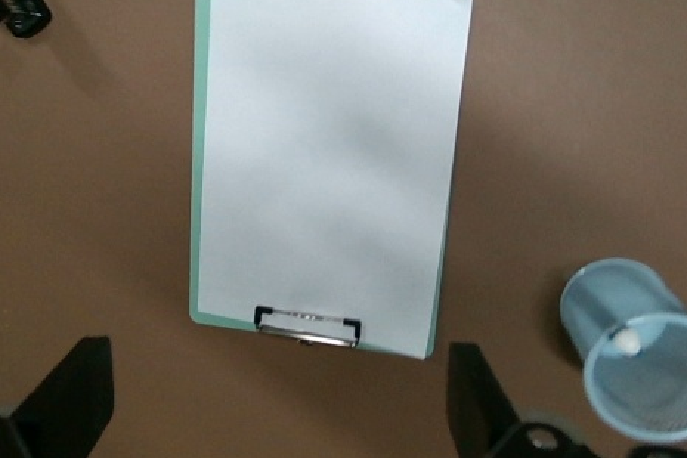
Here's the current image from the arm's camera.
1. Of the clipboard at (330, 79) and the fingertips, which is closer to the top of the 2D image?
The clipboard at (330, 79).
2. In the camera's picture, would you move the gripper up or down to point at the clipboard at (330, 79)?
Up.
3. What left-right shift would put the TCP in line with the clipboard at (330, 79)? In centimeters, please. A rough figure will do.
2 cm to the right.
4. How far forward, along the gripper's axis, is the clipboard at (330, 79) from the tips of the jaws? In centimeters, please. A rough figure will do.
About 31 cm.
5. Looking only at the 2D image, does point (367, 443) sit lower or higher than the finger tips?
Lower.
